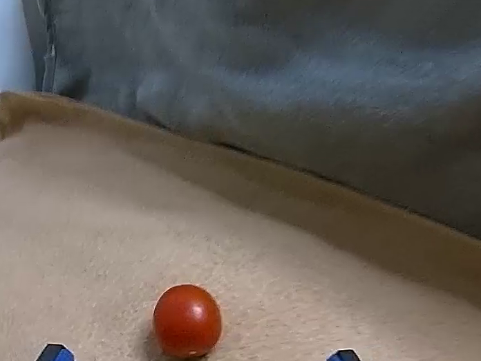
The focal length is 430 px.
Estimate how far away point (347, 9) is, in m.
0.17
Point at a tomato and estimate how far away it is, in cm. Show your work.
Location: (187, 321)
Edges: (151, 324), (222, 324)
Apparent size = 222 - 151 = 71 px
Real size ≈ 3.1 cm
Distance from the camera = focal length × real size / apparent size = 430 × 3.1 / 71 = 18.8 cm
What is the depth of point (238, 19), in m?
0.21
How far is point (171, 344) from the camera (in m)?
0.18
